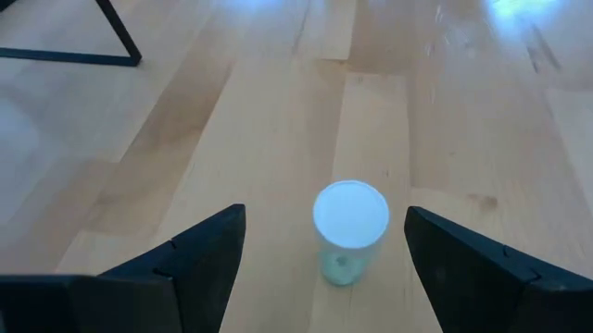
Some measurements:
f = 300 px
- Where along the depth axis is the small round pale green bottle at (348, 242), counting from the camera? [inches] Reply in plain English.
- The z-distance from the camera to the small round pale green bottle at (348, 242) is 3.9 inches.
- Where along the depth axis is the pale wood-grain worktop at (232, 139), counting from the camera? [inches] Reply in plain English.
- The z-distance from the camera to the pale wood-grain worktop at (232, 139) is 8.1 inches.
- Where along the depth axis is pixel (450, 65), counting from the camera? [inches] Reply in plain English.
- The z-distance from the camera to pixel (450, 65) is 9.3 inches.
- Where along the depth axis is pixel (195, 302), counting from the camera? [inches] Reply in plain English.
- The z-distance from the camera to pixel (195, 302) is 2.7 inches.
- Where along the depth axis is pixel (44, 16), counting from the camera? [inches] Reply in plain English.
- The z-distance from the camera to pixel (44, 16) is 12.4 inches.
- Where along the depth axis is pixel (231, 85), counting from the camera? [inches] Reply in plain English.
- The z-distance from the camera to pixel (231, 85) is 9.3 inches.
